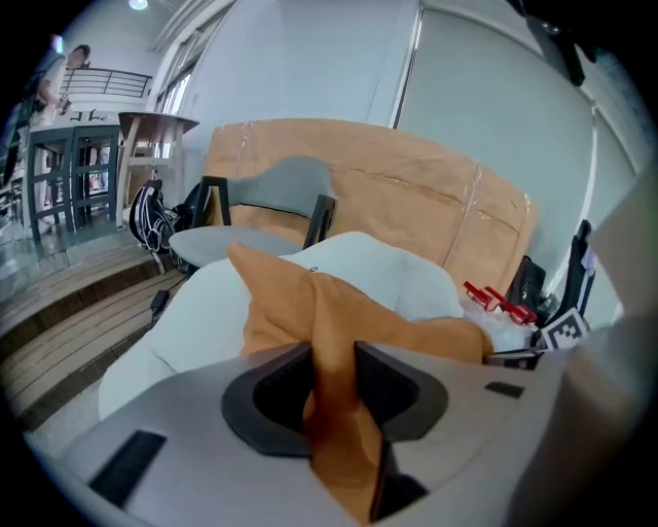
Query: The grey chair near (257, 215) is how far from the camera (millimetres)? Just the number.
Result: 811
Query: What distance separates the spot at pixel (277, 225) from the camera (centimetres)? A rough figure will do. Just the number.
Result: 79
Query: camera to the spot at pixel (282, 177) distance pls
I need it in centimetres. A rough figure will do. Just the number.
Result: 62
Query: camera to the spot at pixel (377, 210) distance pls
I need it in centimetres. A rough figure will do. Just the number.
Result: 64
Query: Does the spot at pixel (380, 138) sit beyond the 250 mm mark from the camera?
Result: Yes
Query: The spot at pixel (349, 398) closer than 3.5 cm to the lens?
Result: No
